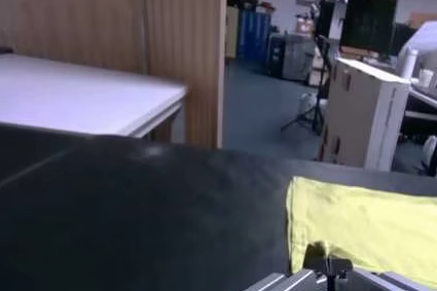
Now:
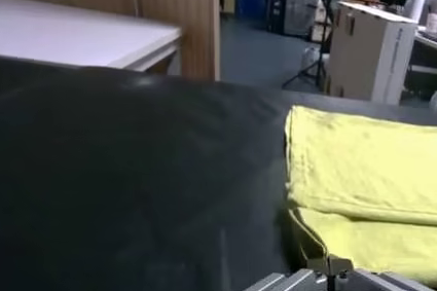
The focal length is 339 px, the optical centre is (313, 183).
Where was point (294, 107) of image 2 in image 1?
[295, 178]
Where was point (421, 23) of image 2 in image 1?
[413, 76]
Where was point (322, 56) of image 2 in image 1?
[319, 101]
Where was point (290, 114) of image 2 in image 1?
[291, 186]
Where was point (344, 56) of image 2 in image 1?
[341, 108]
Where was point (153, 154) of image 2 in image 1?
[162, 235]
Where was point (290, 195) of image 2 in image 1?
hidden
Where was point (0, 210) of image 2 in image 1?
out of view
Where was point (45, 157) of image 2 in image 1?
[60, 241]
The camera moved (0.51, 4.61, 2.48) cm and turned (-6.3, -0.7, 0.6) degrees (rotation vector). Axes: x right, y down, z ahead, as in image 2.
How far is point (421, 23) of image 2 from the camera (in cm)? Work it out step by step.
Same point in image 1: (413, 76)
Lens distortion: small
Corrected for the turn = (413, 76) rotated by (6.3, 0.7, -0.6) degrees = (421, 32)
Disparity in y = 32 - 23 = 9 px, too small to triangulate
Depth by eye ≈ 180.9 cm
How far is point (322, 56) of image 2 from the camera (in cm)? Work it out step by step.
Same point in image 1: (319, 101)
Lens distortion: small
Corrected for the turn = (319, 101) rotated by (6.3, 0.7, -0.6) degrees = (322, 60)
Disparity in y = 60 - 56 = 4 px, too small to triangulate
Depth by eye ≈ 353.2 cm
